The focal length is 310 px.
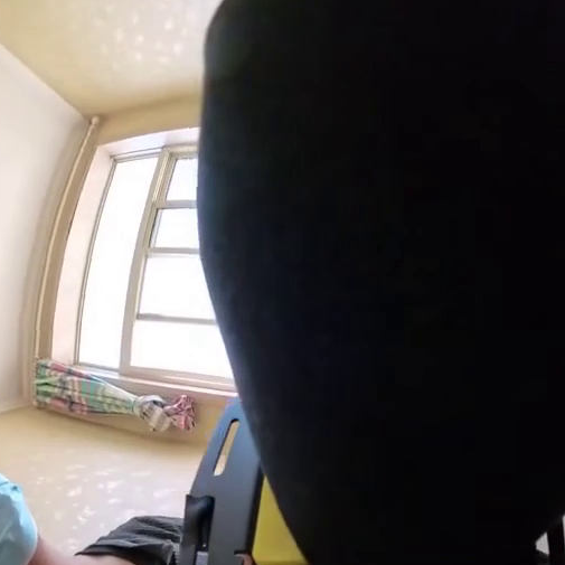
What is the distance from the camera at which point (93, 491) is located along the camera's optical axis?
122.0 cm

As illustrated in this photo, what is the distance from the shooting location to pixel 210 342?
2497 mm

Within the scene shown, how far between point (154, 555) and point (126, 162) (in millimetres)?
3546

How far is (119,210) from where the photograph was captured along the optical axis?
305.7 centimetres

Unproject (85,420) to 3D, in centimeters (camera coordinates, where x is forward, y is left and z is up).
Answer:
(231.2, 174.4, -99.6)

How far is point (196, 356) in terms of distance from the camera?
2513mm

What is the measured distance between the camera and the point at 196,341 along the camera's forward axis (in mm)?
2540

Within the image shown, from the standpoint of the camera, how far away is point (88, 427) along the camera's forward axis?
2188 millimetres

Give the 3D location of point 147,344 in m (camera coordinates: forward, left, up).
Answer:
(2.676, 1.199, -0.466)

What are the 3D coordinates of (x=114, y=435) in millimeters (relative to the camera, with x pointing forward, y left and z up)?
(2097, 1346, -1034)

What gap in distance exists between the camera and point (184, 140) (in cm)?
285.3

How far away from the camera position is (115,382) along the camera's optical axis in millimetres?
2438

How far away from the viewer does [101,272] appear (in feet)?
9.80
